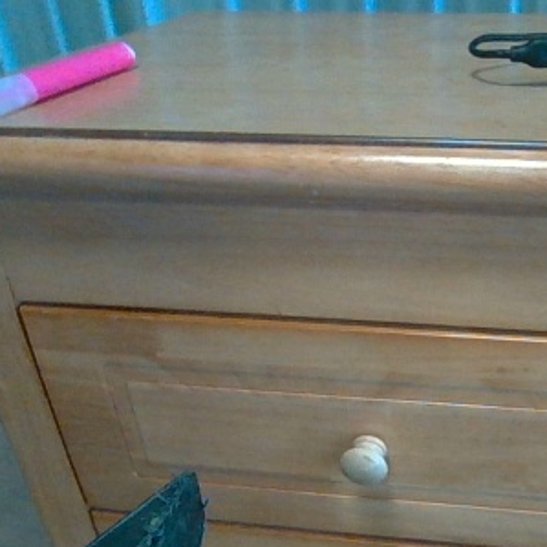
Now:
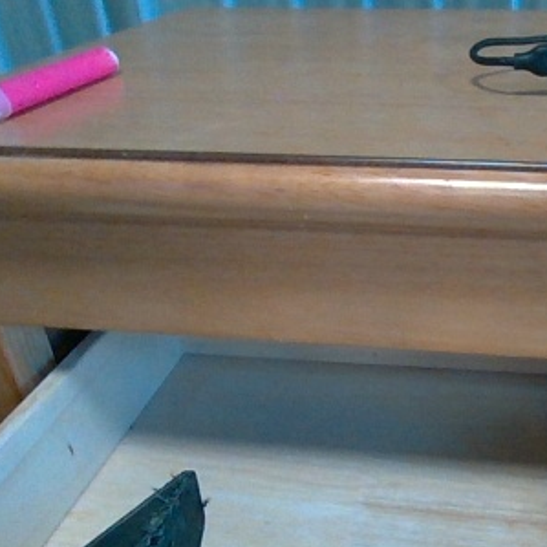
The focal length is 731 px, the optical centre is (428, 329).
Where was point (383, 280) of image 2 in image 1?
[387, 255]
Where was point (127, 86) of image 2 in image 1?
[143, 78]
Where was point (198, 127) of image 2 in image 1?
[213, 112]
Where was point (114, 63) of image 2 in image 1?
[131, 56]
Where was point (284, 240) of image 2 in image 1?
[294, 217]
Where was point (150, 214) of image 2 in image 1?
[169, 191]
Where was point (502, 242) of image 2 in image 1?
[498, 217]
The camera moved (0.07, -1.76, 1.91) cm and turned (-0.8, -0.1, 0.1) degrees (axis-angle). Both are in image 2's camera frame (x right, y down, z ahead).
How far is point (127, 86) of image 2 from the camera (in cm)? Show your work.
Same point in image 1: (143, 78)
Lens distortion: small
Corrected for the turn = (143, 78) rotated by (0.8, 0.1, -0.1) degrees = (143, 67)
Parallax in y = 67 − 86 = -19 px
Pixels from centre = 67 − 329 = -262 px
Depth = (focal length × move down − pixels from centre × move ahead) / parallax = (731 × (-1.76) − (-262) × 1.91) / (-19) = (-1286.56 − (-500.42)) / (-19) = -786.14 / (-19) = 41.4 cm
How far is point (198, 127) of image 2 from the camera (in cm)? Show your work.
Same point in image 1: (213, 112)
Lens distortion: small
Corrected for the turn = (213, 112) rotated by (0.8, 0.1, -0.1) degrees = (213, 101)
Parallax in y = 101 − 127 = -26 px
Pixels from centre = 101 − 329 = -228 px
Depth = (focal length × move down − pixels from centre × move ahead) / parallax = (731 × (-1.76) − (-228) × 1.91) / (-26) = (-1286.56 − (-435.48)) / (-26) = -851.08 / (-26) = 32.7 cm
